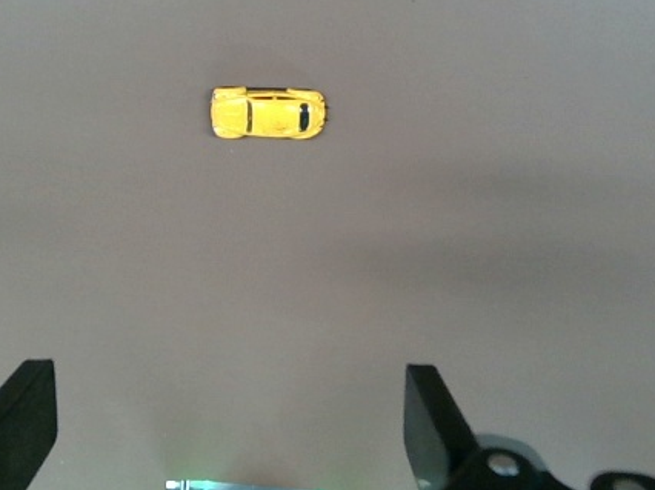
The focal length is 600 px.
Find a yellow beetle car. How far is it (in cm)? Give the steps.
Position in the image: (259, 111)
Endpoints: (211, 111), (324, 114)
Size in pixels = √((324 - 211)² + (114 - 111)²) = 113 px
Actual size ≈ 10.4 cm
Distance = focal length × actual size / size in pixels = 600 × 10.4 / 113 = 55.2 cm
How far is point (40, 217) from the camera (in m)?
0.601
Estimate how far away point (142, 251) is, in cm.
60.9
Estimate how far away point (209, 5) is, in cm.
54.6
